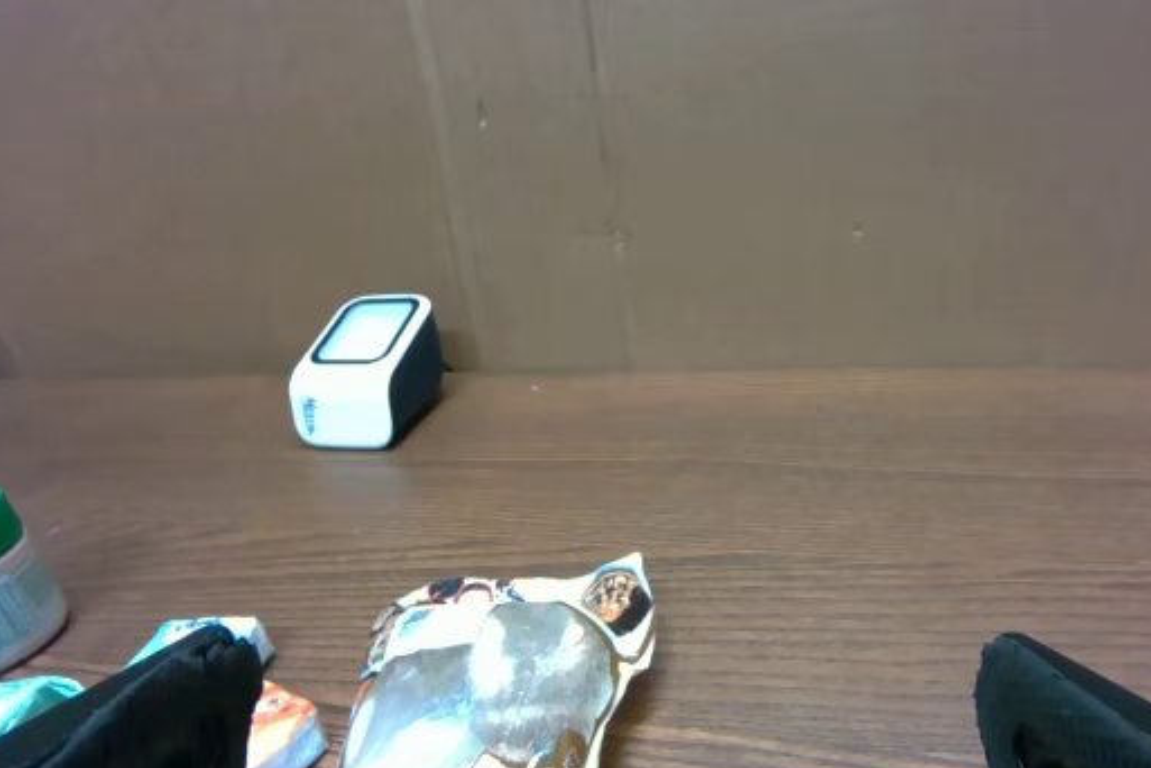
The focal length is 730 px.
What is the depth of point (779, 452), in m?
0.499
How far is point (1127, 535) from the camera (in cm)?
38.2
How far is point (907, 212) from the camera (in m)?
0.544
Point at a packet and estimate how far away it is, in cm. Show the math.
Position in the image: (505, 654)
Endpoints: (362, 681), (627, 681)
Span in the image = 627 - 362 = 265 px
Physical span ~ 11.7 cm
Distance from the camera = focal length * physical span / span in the image = 730 * 11.7 / 265 = 32.2 cm
